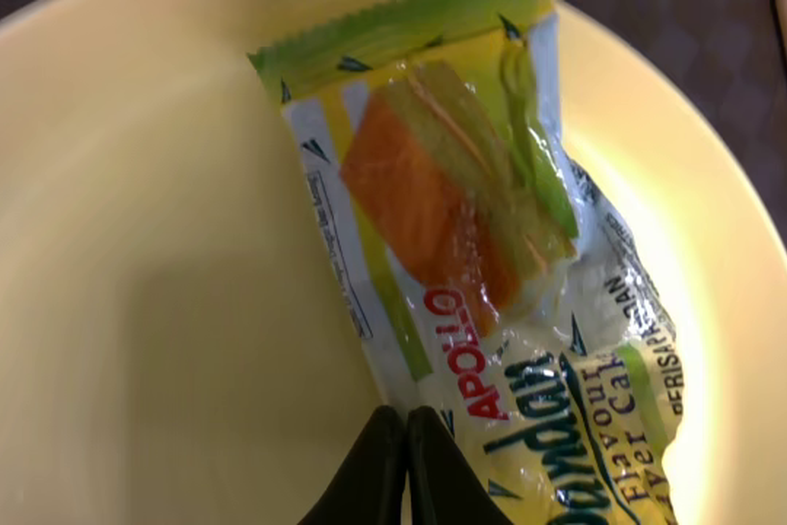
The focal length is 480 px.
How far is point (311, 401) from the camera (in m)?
0.099
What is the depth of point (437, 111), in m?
0.086
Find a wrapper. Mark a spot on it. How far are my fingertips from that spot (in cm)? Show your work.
Where the fingertips would meet: pixel (395, 431), depth ≈ 9.5 cm
Wrapper: pixel (515, 327), depth ≈ 8.7 cm
Forward = object depth - fingertip depth = 8.7 - 9.5 = -0.8 cm
Right of the fingertips ≈ 2.2 cm
Down from the fingertips ≈ -2.2 cm
Distance = √(forward² + right² + down²) = √((-0.8)² + 2.2² + (-2.2)²) = 3.2 cm
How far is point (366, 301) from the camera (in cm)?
9.0
